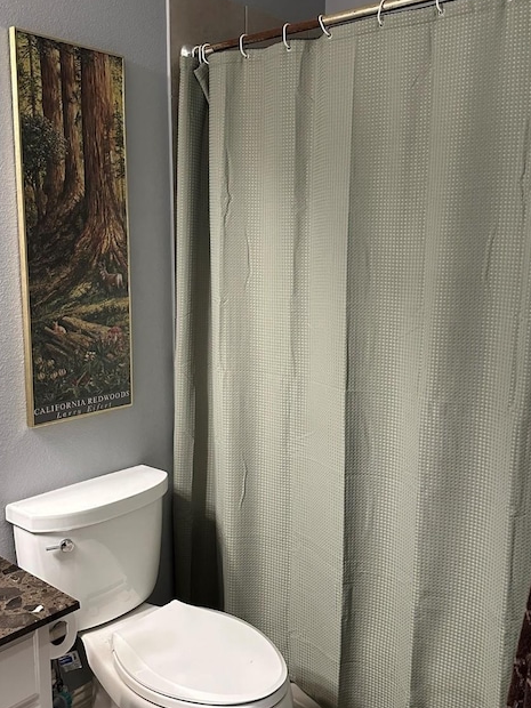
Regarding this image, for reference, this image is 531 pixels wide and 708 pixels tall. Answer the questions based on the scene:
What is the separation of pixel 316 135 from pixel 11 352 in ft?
3.10

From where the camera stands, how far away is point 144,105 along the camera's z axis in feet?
6.55

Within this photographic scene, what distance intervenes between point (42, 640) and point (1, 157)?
1.10 meters

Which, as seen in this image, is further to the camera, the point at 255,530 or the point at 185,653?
the point at 255,530

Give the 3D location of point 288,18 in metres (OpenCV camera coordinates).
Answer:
(0.08, -1.14, 2.40)

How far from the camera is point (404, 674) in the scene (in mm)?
1791

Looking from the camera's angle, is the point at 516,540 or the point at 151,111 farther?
the point at 151,111

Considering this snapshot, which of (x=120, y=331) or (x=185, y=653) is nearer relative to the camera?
(x=185, y=653)

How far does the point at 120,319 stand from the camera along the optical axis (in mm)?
1993

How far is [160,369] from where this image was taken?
2146mm

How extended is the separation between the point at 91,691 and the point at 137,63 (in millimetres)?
1788

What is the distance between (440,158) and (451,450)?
663 millimetres

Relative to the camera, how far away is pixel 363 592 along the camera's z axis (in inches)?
73.3

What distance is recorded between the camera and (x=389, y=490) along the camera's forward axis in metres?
1.77

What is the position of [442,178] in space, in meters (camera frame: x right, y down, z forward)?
(0.39, -0.39, 1.57)

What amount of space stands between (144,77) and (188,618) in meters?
1.47

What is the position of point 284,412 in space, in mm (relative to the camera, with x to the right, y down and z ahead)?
(54, 164, 1967)

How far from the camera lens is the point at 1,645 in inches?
45.1

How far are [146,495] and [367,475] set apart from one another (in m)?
0.60

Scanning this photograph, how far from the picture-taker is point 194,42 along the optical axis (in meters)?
2.08

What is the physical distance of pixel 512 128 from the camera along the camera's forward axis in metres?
1.46
